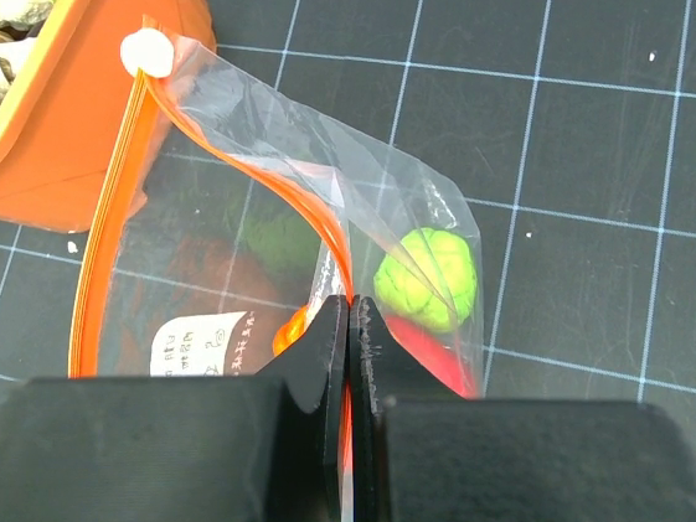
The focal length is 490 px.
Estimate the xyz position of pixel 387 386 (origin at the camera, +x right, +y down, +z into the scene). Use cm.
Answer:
(0.7, 2.1, 8.1)

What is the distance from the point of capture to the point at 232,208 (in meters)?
0.407

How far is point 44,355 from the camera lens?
1.373 ft

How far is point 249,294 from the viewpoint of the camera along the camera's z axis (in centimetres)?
39.3

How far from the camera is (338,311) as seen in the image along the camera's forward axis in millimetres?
126

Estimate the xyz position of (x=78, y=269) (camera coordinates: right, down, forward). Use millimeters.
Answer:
(-234, 7, 424)

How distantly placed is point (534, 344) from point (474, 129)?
0.172m

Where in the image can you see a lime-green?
(427, 279)

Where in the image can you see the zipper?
(106,244)

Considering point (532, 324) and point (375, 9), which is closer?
point (532, 324)

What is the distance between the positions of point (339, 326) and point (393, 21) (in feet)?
1.209

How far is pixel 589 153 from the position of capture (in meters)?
0.364

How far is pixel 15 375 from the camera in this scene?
1.379 ft

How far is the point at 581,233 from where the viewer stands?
35.7 cm

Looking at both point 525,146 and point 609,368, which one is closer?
point 609,368

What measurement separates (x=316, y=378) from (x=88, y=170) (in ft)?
0.998

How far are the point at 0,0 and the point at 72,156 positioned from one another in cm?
18.4

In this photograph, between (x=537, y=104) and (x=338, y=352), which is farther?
(x=537, y=104)

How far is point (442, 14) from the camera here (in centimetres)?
40.2
